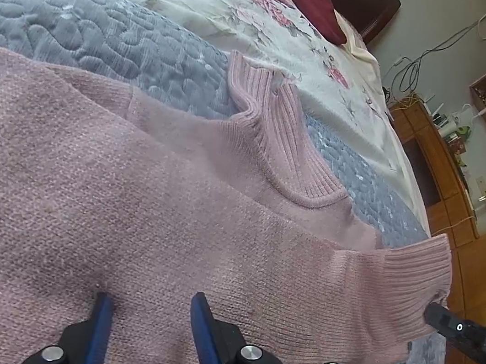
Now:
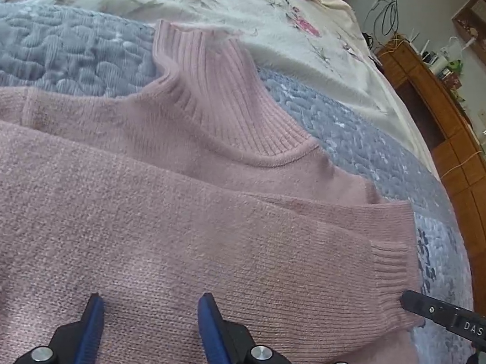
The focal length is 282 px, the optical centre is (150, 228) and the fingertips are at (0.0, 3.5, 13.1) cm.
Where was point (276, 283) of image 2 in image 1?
[306, 299]
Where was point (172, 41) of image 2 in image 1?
[243, 74]
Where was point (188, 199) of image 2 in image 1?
[254, 221]
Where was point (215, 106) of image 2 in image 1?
[274, 145]
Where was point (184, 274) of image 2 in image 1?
[251, 284]
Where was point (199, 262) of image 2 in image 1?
[260, 275]
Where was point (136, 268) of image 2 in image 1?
[221, 275]
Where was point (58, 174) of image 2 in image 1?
[165, 179]
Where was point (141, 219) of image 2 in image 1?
[223, 233]
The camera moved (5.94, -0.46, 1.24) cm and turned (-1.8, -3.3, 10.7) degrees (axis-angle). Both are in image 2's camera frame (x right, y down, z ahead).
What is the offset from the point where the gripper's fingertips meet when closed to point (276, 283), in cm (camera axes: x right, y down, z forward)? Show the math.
Same point in image 1: (306, 299)
Lens distortion: too large to triangulate
Depth ≈ 16.9 cm
Right of the camera ≈ 8.3 cm
Down from the camera ≈ 3.6 cm
From the fingertips = (right, down, depth) − fingertips = (8.3, 3.6, 16.9) − (0.0, 3.5, 13.1) = (8.3, 0.1, 3.8) cm
Would the fingertips close on that exact spot? no
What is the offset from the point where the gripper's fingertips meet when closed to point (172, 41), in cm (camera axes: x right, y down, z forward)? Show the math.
Same point in image 1: (243, 74)
Lens distortion: too large to triangulate
Depth ≈ 23.6 cm
Right of the camera ≈ 2.2 cm
Down from the camera ≈ -18.6 cm
From the fingertips = (right, down, depth) − fingertips = (2.2, -18.6, 23.6) − (0.0, 3.5, 13.1) = (2.2, -22.1, 10.5) cm
Would the fingertips close on that exact spot? no
